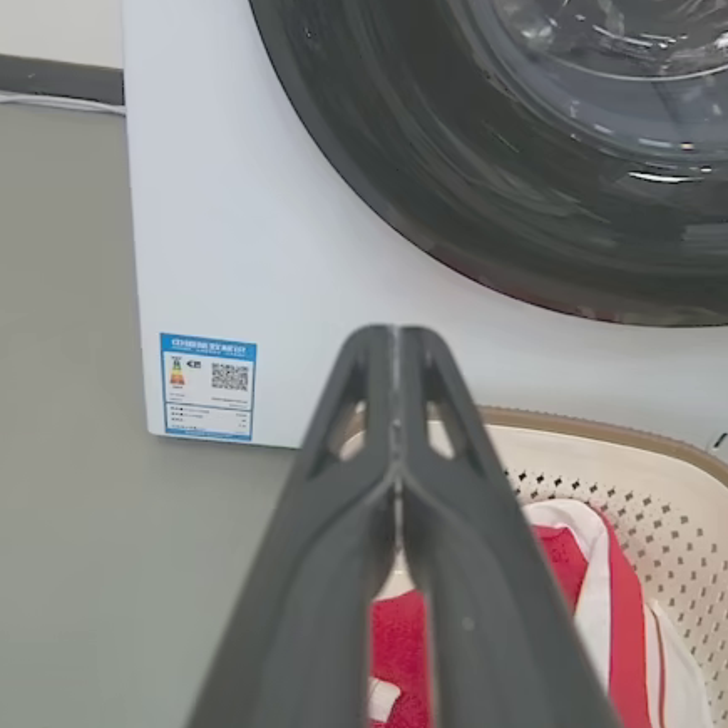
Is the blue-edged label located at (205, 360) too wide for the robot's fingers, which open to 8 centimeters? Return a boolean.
false
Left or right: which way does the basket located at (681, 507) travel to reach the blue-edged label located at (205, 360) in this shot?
left
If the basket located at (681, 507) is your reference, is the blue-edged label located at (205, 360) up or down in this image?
up
